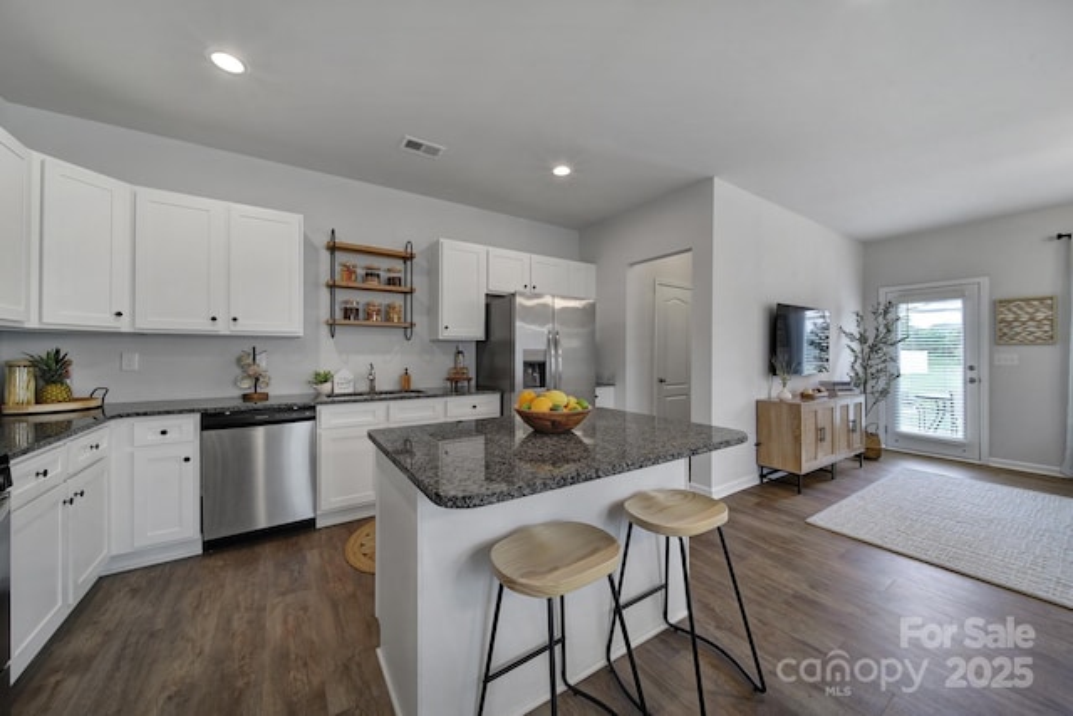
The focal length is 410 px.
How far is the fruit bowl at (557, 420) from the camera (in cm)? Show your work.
Endpoints: (516, 411), (590, 412)
Physical size ≈ 29.5 cm
Apparent size = √((590 - 516)² + (412 - 411)²) = 74 px
Depth = focal length × physical size / apparent size = 410 × 29.5 / 74 = 163.4 cm
